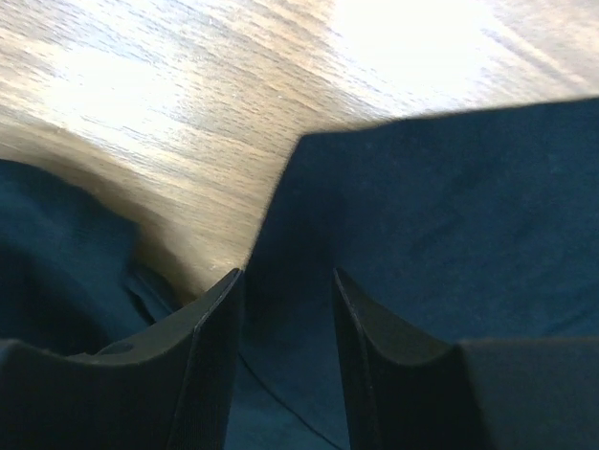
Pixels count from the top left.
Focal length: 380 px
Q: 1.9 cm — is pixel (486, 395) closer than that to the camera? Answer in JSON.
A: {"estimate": false}
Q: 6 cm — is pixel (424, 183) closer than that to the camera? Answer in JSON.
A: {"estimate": false}
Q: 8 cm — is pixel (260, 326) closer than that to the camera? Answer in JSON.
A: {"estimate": false}
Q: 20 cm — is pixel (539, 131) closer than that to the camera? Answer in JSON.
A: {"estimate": true}
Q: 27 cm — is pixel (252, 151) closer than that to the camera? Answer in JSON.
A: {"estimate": true}
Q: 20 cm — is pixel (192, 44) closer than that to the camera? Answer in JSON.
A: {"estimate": true}
